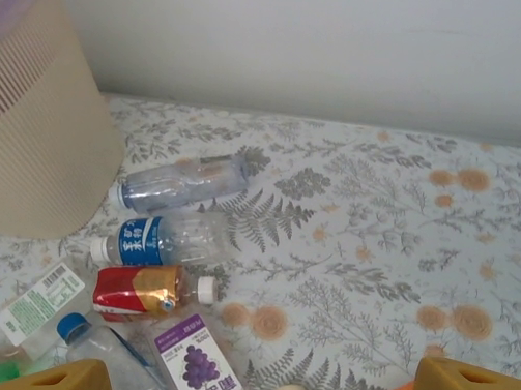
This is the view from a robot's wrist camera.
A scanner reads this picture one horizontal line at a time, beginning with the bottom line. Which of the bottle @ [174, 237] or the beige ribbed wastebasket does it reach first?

The bottle

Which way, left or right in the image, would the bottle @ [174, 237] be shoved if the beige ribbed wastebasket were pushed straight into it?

Right

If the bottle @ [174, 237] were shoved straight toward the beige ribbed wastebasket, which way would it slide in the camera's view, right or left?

Left

